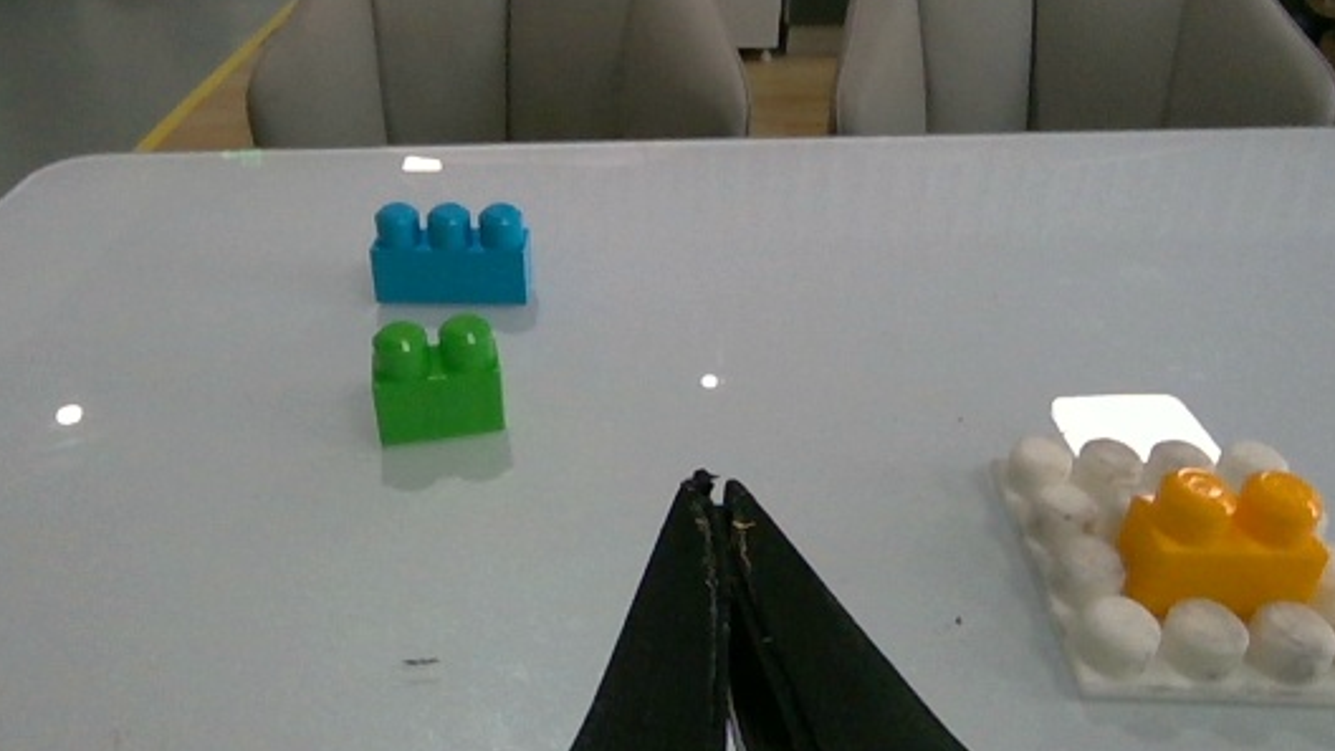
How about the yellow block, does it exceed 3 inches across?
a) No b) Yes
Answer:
a)
